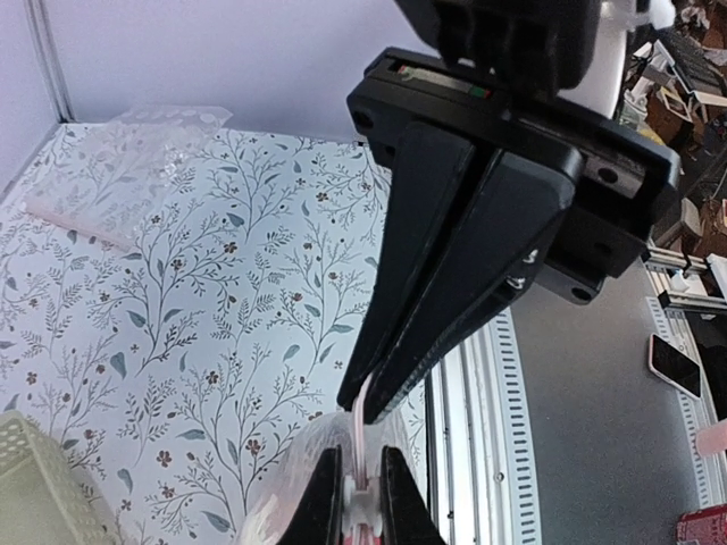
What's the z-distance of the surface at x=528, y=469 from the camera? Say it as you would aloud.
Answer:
Thirty-nine centimetres
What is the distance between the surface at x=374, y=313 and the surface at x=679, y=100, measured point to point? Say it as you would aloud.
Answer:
Four hundred twenty-three centimetres
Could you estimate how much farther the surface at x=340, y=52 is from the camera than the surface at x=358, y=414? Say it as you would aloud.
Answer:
Forty-nine centimetres
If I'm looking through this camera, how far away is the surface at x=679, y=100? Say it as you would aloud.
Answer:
Two hundred fifty-seven centimetres
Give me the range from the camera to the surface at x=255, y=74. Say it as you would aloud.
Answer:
Sixty-one centimetres
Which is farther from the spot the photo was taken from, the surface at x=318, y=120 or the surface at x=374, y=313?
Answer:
The surface at x=318, y=120
